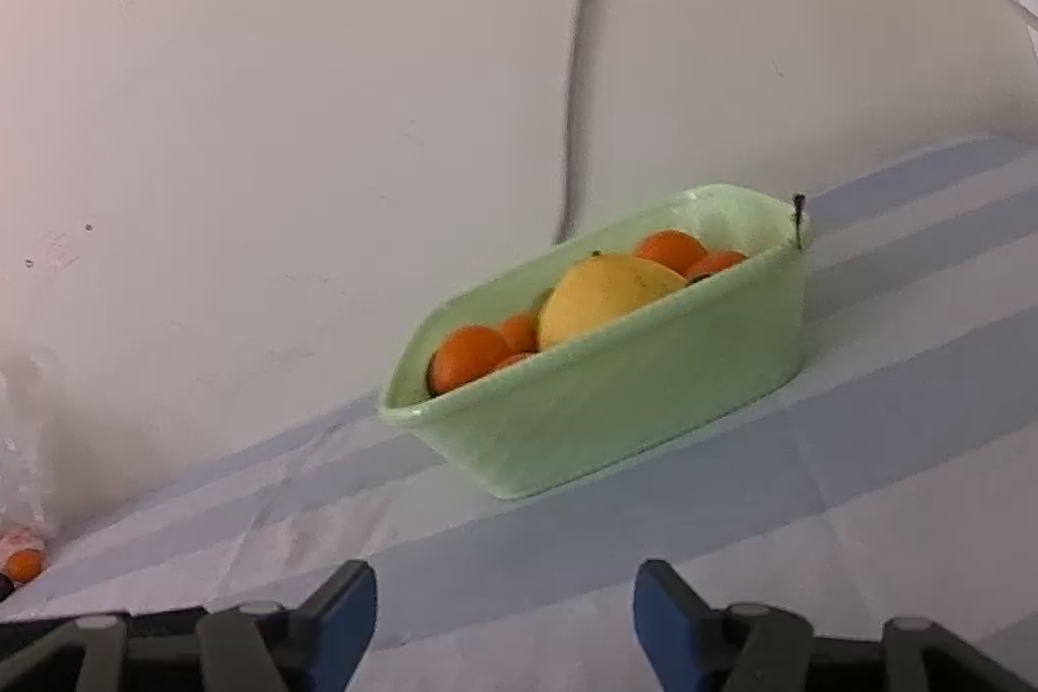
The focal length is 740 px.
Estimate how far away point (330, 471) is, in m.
0.411
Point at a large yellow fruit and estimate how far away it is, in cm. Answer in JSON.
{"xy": [605, 285], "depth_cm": 26.3}
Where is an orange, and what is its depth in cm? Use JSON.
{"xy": [472, 348], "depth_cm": 28.4}
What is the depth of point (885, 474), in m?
0.188
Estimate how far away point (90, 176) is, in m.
0.494
